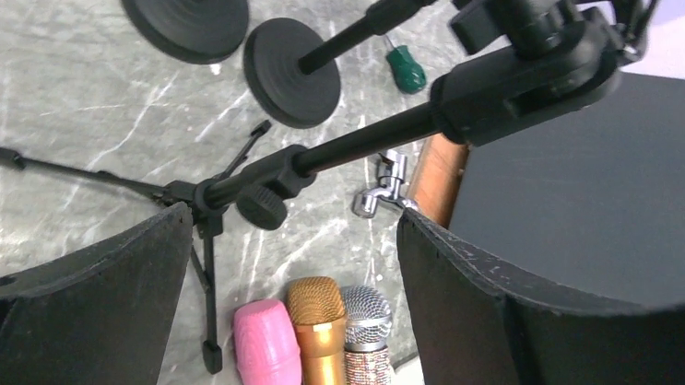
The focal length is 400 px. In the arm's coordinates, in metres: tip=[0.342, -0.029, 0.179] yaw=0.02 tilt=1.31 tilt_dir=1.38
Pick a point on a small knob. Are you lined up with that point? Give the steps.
Small knob: pixel (261, 207)
Where the gripper would land if lowered vertically: (272, 219)
Gap right in the picture ≈ -0.005 m
Gap up in the picture ≈ 0.004 m
Picture right, in the arm's axes = (cos(yaw), sin(yaw)) = (cos(0.02), sin(0.02)) = (1.000, 0.020)
Picture up, in the arm's axes = (-sin(yaw), cos(yaw)) = (-0.020, 1.000)
Move = gap right * picture right + gap up * picture up = -0.005 * (1.000, 0.020) + 0.004 * (-0.020, 1.000) = (-0.005, 0.004) m
Goal = tip + move = (0.342, -0.029) + (-0.005, 0.004) = (0.337, -0.025) m
Distance to move = sqrt((-0.005)^2 + 0.004^2) = 0.006 m
Lined up (within 0.02 m)? 0.006 < 0.02, so yes
